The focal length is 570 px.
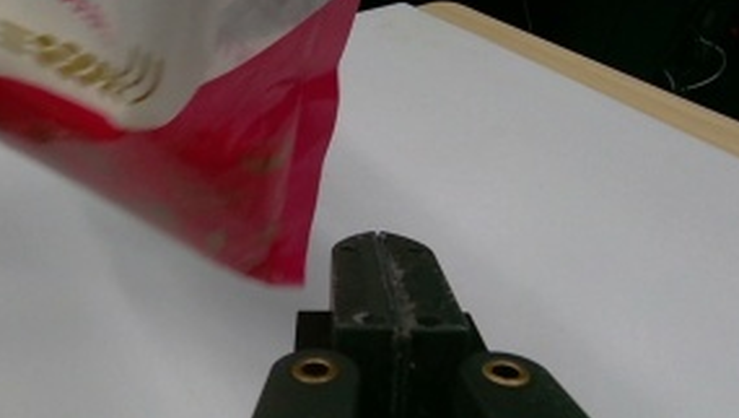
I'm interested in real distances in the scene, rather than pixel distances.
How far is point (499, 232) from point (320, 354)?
10.43 inches

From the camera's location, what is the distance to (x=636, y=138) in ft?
1.374

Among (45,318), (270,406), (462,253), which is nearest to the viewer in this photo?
(270,406)

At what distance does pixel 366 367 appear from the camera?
77mm

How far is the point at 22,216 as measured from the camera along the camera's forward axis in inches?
11.98

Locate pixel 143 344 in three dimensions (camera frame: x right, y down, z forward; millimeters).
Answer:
(-103, 61, 246)

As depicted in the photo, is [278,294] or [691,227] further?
[691,227]

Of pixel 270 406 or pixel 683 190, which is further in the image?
pixel 683 190

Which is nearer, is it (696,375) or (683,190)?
(696,375)

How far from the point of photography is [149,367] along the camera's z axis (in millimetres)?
237

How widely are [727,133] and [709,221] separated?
0.165 m

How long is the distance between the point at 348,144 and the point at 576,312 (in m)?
0.181

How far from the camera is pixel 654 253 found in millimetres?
323

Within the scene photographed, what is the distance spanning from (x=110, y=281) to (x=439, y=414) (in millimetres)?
241

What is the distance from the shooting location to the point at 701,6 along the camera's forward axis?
1513 millimetres

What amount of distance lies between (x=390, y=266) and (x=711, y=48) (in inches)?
69.04

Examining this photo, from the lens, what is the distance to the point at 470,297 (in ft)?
0.935

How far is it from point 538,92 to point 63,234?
1.178 feet

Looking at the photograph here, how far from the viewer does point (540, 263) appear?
309 mm

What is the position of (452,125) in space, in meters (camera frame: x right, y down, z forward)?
(0.058, -0.059, 0.414)

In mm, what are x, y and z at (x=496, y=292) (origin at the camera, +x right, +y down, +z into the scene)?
(63, 42, 290)

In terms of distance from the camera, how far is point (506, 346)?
26.3 centimetres

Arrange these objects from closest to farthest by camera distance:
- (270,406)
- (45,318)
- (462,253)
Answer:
1. (270,406)
2. (45,318)
3. (462,253)
